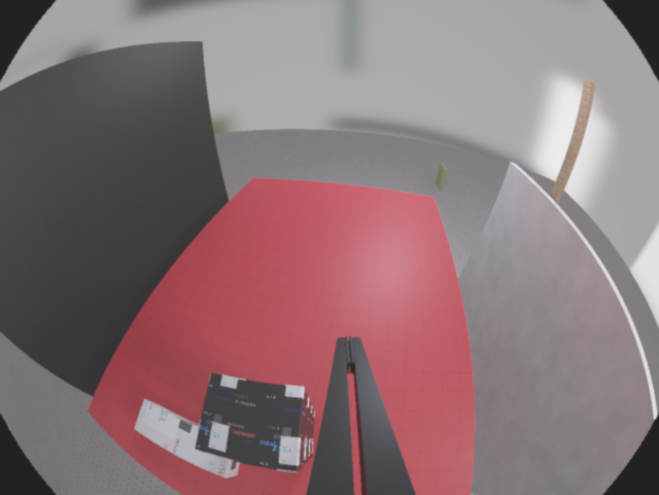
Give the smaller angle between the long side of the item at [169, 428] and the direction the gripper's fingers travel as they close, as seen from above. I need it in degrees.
7
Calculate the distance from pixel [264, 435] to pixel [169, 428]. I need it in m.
0.21
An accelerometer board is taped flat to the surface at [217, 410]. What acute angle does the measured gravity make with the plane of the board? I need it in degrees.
90
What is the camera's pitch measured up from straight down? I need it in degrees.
48
